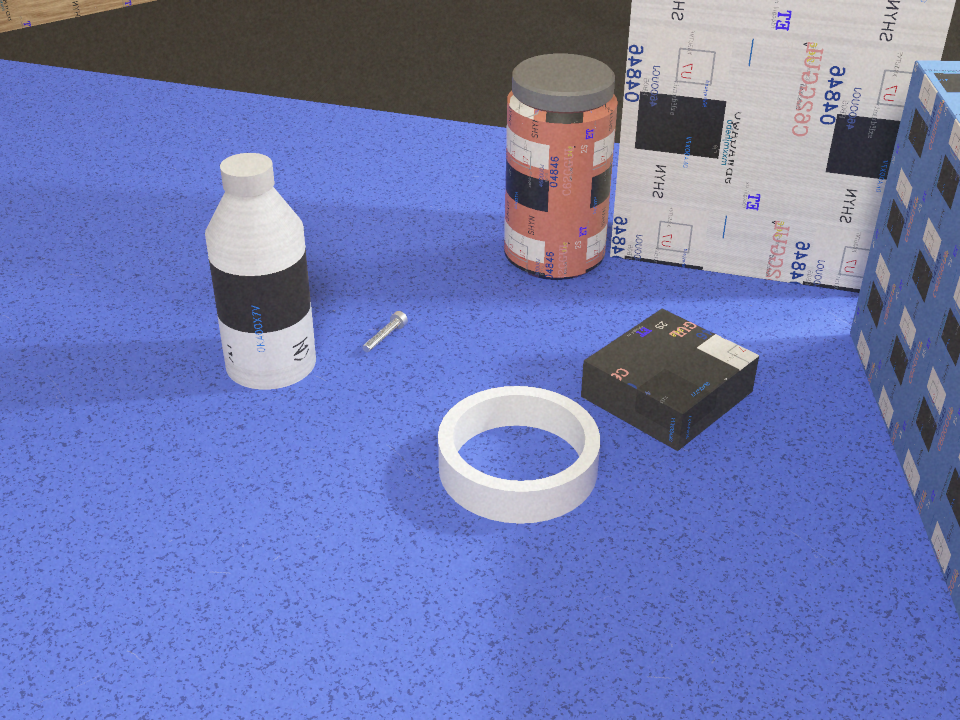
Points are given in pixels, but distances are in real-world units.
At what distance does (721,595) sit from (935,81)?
0.310 meters

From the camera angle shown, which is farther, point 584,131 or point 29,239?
point 29,239

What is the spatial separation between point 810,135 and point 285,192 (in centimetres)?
41.6

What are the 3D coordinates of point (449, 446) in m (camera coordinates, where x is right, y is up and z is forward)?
(-0.017, -0.049, 0.660)

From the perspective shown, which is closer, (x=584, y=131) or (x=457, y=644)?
(x=457, y=644)

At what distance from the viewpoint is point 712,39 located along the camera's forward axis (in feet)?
2.479

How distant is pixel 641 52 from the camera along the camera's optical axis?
0.773 m

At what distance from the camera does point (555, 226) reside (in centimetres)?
81.2

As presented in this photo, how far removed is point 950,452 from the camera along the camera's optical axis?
1.997ft

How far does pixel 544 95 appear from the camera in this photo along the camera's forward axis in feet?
2.495

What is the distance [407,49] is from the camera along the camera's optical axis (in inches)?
125.51

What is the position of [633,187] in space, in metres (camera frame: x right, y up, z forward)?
(0.110, 0.123, 0.832)

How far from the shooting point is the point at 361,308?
815 millimetres

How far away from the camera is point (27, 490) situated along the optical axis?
66.4 centimetres

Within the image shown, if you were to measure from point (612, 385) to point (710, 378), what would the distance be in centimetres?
5.9

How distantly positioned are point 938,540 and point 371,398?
0.340 m

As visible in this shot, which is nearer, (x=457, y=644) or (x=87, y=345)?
(x=457, y=644)
